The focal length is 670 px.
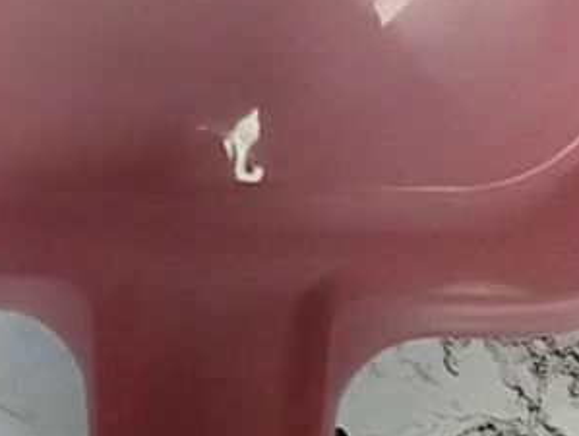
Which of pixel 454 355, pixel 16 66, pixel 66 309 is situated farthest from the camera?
pixel 454 355

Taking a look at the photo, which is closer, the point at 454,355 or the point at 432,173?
the point at 432,173

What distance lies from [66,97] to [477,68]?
61 mm

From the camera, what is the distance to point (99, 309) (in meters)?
0.066

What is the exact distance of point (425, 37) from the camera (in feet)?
0.308

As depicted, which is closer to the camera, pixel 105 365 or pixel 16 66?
pixel 105 365

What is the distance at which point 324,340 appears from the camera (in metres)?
0.068

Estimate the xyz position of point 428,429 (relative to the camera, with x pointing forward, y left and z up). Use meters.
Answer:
(0.150, -0.033, -0.049)

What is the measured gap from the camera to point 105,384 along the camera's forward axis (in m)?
0.066

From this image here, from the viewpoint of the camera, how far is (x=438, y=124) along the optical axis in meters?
0.097

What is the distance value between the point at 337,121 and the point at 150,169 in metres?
0.028

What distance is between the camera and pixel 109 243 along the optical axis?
0.268 ft

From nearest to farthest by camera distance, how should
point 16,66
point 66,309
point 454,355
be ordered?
point 66,309, point 16,66, point 454,355

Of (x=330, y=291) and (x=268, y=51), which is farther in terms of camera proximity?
(x=268, y=51)

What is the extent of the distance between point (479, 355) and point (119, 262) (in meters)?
0.096

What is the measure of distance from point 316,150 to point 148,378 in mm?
43

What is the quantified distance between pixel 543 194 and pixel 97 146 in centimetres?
6.7

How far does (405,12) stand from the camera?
9.3cm

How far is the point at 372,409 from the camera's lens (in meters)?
0.147

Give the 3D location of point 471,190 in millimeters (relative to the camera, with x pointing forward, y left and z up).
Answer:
(97, -27, 4)

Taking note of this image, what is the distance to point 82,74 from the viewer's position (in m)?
0.092

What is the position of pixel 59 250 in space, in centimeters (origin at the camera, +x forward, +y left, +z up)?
(7.8, 2.8, -0.4)
